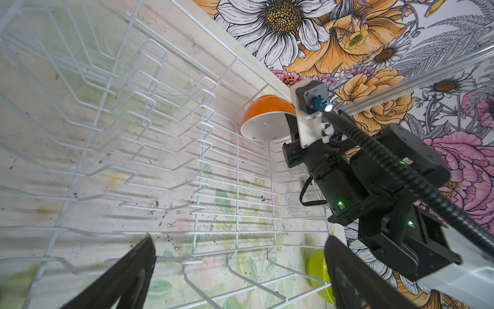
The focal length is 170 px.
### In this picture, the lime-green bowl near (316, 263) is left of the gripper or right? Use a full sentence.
Compared with the jaws, the lime-green bowl near (316, 263) is off to the right.

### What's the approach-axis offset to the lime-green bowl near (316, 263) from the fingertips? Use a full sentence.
The along-axis distance from the fingertips to the lime-green bowl near (316, 263) works out to 0.194 meters.

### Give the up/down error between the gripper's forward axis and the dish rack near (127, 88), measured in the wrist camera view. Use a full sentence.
Viewed through the wrist-mounted camera, the dish rack near (127, 88) is displaced vertically from the gripper's boresight by 0.046 meters up.

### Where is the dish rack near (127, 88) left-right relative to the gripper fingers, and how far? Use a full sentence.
Laterally, the dish rack near (127, 88) lies away from the gripper tips by 0.168 meters left.

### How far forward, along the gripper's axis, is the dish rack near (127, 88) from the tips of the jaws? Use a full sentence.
The approach depth from the fingertips to the dish rack near (127, 88) is about 0.215 meters.

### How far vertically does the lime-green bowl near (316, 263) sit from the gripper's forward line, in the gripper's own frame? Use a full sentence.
To line the gripper up with the lime-green bowl near (316, 263) in its own frame, it must move 0.330 meters down.

